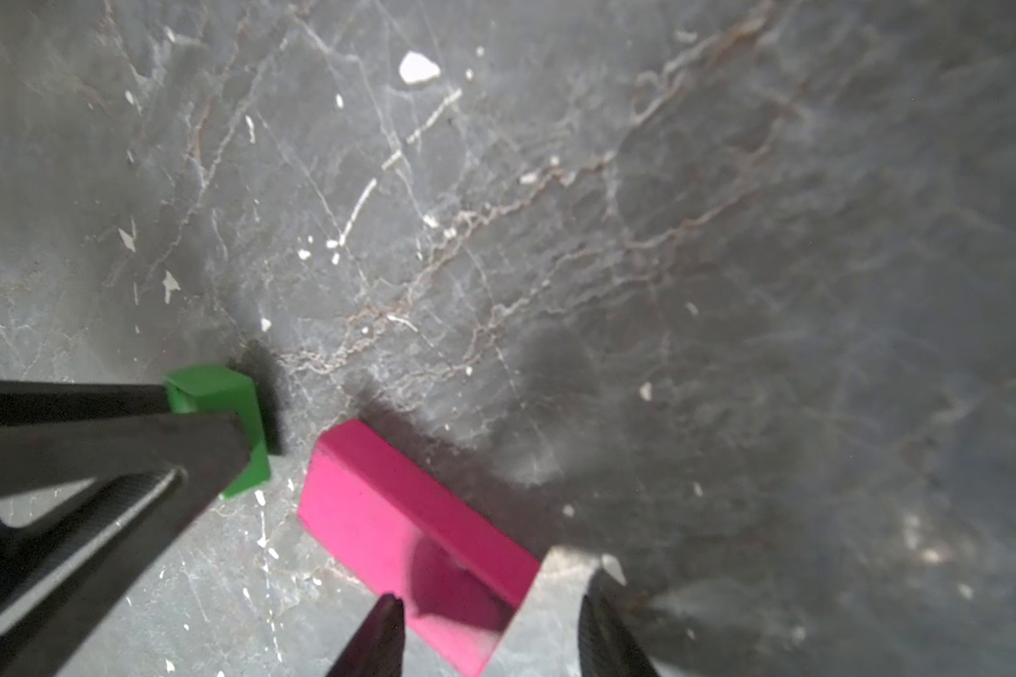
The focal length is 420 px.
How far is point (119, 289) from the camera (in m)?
0.153
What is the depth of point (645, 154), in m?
0.070
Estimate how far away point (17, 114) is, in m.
0.156
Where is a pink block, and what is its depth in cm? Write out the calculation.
Location: (391, 524)
Endpoints: (309, 467), (508, 624)
Span in pixels = √((508 − 309)² + (624 − 467)²) = 253 px
Actual span ≈ 5.7 cm
Distance from the camera = focal length × actual span ÷ span in pixels = 420 × 5.7 ÷ 253 = 9.5 cm
